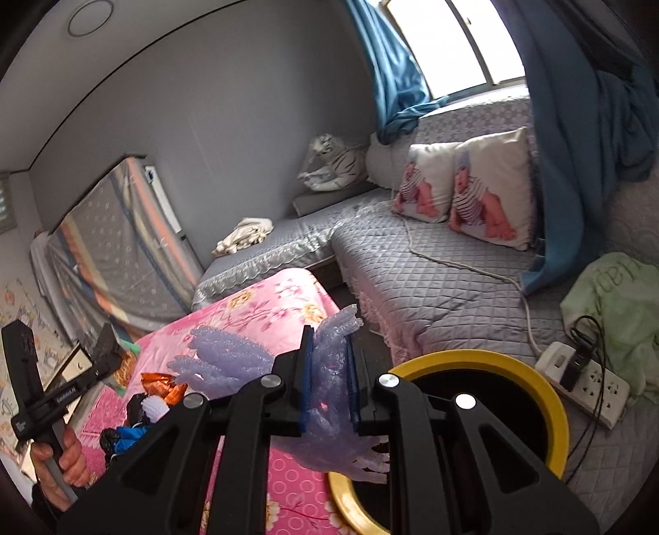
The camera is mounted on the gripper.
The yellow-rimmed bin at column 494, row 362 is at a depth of 26.5 cm.
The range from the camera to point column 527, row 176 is 56.3 cm.
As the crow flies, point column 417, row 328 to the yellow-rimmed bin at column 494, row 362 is 28.2 cm.
